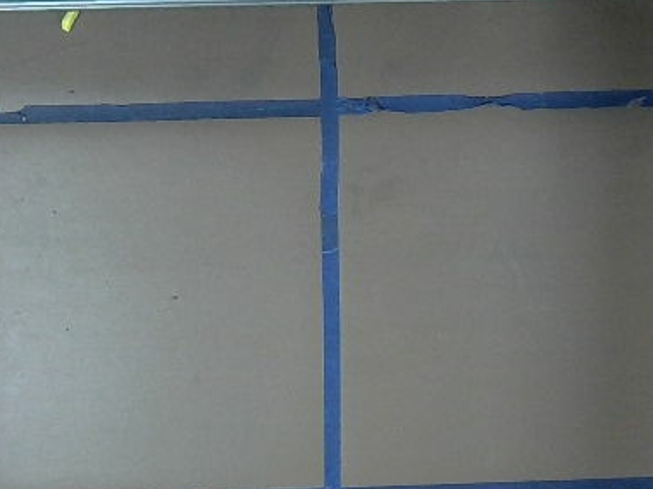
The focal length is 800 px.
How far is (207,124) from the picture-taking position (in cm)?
46.4

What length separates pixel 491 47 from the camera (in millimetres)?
469

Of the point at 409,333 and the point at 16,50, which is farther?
the point at 409,333

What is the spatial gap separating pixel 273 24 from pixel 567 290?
0.24 metres

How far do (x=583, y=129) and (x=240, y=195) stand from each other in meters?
0.21

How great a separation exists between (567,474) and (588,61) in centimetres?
25.7

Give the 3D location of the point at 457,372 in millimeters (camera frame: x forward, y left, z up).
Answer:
(498, -81, -80)

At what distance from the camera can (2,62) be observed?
45.0cm

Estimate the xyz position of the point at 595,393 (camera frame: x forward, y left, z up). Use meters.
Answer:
(0.506, -0.168, -0.093)

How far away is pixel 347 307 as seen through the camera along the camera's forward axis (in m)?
0.49

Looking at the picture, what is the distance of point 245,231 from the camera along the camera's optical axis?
47.5 cm

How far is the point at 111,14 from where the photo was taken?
0.45 m

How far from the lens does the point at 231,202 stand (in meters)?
0.47

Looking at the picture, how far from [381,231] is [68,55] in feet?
0.69

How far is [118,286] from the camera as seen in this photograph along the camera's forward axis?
474mm

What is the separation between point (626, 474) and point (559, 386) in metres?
0.08

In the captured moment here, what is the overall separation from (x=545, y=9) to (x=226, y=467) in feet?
1.10

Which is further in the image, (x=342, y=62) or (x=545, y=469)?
(x=545, y=469)

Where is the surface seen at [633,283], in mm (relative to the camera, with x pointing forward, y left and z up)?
(497, -187, -24)

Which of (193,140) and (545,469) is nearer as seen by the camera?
(193,140)

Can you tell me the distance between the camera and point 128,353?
481 mm
